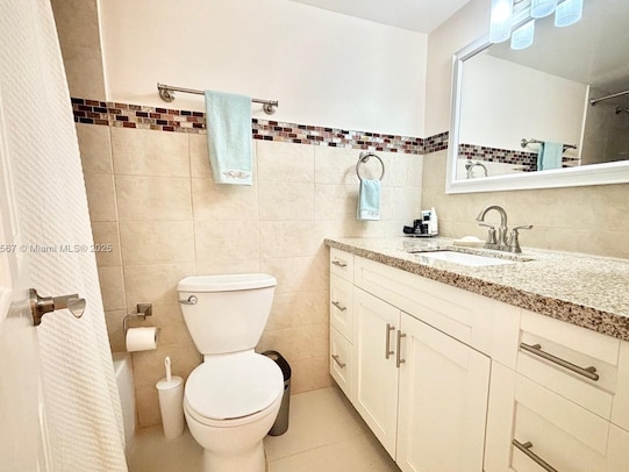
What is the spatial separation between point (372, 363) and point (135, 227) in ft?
4.02

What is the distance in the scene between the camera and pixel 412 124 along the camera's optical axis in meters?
1.83

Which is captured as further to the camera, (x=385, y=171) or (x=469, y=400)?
(x=385, y=171)

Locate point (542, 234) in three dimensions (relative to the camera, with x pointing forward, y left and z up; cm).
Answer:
(119, -96, 1)

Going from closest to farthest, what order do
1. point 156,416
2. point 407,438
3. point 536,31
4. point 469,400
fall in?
point 469,400 < point 407,438 < point 536,31 < point 156,416

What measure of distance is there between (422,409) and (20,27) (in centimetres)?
145

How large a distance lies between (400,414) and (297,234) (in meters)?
0.98

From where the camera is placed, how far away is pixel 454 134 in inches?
63.6

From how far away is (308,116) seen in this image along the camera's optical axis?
1.63m

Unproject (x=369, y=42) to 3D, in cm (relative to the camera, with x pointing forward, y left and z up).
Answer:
(171, -32, 109)

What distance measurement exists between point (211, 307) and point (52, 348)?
63 cm

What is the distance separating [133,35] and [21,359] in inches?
58.8

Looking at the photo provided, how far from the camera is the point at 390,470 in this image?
3.90 ft

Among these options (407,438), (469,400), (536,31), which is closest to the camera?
(469,400)

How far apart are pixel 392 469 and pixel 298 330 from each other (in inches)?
30.9

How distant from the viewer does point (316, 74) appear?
1636mm

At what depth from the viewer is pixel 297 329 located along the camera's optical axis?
169 cm

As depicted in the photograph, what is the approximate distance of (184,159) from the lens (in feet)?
4.80

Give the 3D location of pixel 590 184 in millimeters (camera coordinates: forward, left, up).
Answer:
(1010, -994, 186)

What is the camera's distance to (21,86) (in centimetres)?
71

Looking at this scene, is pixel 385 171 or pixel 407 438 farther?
pixel 385 171

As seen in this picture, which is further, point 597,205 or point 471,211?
point 471,211

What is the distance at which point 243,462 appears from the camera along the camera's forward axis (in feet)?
3.51
